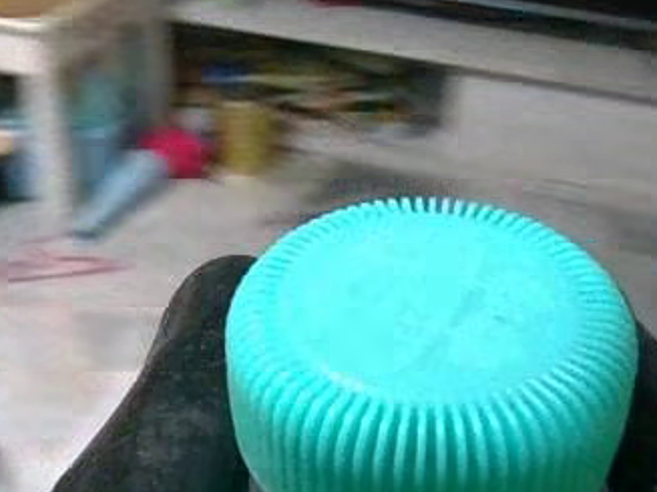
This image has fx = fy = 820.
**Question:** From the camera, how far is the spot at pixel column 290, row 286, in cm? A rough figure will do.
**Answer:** Roughly 6 centimeters

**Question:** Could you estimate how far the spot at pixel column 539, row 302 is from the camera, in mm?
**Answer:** Roughly 64 millimeters

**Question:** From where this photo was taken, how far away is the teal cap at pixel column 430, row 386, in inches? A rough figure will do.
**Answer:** Roughly 2 inches

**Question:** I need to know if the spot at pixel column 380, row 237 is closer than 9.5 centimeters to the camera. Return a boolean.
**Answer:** True

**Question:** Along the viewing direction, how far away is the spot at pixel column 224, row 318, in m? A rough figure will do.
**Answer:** Roughly 0.07 meters

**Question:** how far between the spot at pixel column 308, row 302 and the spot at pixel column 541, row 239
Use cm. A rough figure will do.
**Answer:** Roughly 2 centimeters

